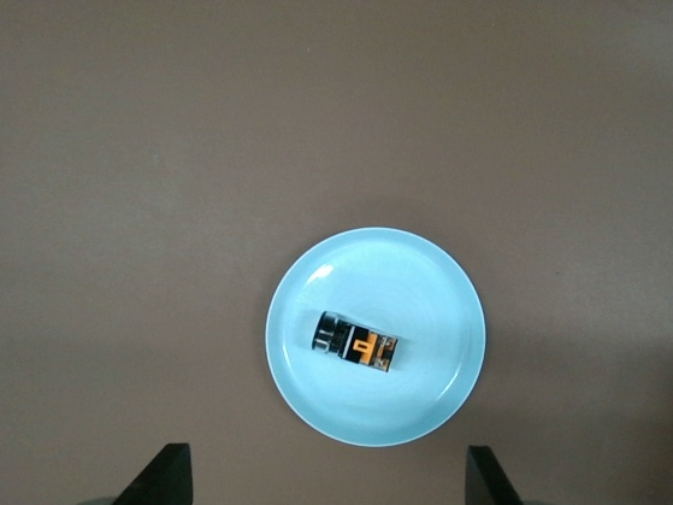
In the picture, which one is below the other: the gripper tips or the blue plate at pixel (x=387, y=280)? the gripper tips
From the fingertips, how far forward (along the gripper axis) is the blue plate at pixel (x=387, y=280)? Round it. about 25 centimetres
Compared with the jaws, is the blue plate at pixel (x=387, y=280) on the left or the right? right
